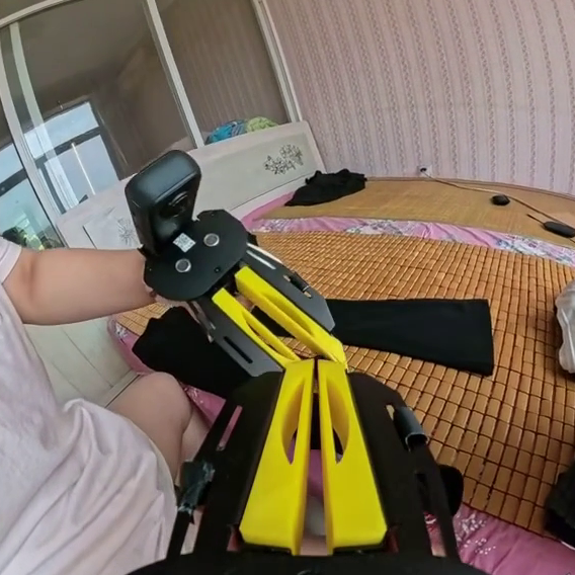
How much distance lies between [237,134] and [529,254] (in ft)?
7.67

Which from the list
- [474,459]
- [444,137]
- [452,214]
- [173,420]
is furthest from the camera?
[444,137]

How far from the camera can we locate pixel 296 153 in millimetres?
2564

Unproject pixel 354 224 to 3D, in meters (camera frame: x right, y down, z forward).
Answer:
(0.369, -0.363, 1.580)

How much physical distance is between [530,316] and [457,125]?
1.90 metres

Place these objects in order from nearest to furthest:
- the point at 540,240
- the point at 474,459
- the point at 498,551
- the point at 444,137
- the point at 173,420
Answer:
the point at 498,551
the point at 474,459
the point at 173,420
the point at 540,240
the point at 444,137

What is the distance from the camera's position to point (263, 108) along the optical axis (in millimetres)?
2572

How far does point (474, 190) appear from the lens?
1.72 meters

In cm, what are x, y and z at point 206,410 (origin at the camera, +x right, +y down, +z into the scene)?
(-26.0, 36.8, 80.6)

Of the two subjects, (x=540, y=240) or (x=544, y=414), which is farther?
(x=540, y=240)

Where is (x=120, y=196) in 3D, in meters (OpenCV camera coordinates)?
(-1.044, -0.621, 1.648)

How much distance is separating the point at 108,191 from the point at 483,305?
200.8cm

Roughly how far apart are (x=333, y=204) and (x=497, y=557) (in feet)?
6.68

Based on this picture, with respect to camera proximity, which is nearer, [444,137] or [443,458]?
[443,458]

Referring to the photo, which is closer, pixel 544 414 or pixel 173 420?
pixel 544 414

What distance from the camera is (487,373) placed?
1.772 ft

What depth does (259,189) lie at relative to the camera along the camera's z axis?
234.9cm

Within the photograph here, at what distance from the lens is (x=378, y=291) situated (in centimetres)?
95.9

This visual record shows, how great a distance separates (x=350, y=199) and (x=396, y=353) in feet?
5.18

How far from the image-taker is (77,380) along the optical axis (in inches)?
64.99

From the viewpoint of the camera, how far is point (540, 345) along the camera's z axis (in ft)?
1.83

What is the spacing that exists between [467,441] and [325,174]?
240.1cm

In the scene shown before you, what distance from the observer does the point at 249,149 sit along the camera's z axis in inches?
88.54
